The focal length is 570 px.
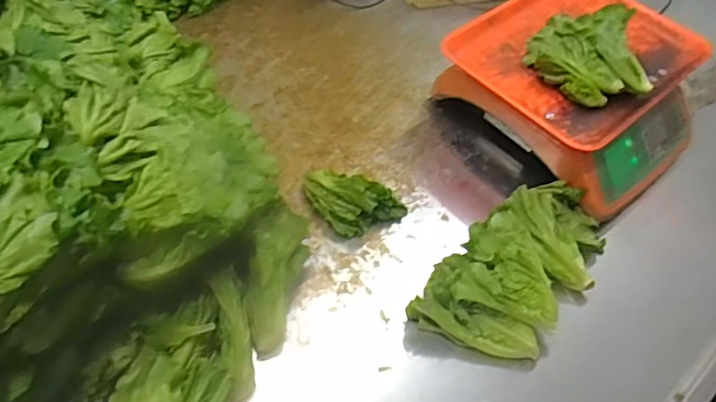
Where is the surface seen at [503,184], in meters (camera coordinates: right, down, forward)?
(0.191, -0.022, 0.751)

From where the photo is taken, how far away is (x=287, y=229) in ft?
1.89

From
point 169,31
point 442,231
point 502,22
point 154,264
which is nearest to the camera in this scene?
point 154,264

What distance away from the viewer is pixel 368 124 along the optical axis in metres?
0.78

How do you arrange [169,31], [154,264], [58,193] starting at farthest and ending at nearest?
[169,31] > [154,264] > [58,193]

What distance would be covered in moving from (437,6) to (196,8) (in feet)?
1.27

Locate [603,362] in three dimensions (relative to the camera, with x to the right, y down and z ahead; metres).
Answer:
(0.268, 0.177, 0.627)

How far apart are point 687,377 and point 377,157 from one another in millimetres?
427

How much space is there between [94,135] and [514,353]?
446mm

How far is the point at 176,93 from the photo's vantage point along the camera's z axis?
56.8cm

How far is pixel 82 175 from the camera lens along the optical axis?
1.436 ft

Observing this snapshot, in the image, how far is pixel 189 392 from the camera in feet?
1.64

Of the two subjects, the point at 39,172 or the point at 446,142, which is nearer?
the point at 39,172

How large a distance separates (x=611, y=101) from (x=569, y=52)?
0.259 feet

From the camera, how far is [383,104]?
0.81m

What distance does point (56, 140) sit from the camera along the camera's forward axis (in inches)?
17.28

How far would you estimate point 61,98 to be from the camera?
48.2 centimetres

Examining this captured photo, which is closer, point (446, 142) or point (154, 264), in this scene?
point (154, 264)

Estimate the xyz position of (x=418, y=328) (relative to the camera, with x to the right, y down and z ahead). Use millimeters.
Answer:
(65, 136, 614)

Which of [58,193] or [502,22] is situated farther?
[502,22]

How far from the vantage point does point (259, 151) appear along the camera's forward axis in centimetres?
58.0

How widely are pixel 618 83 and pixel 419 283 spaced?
0.33 metres

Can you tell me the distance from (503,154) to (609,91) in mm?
161
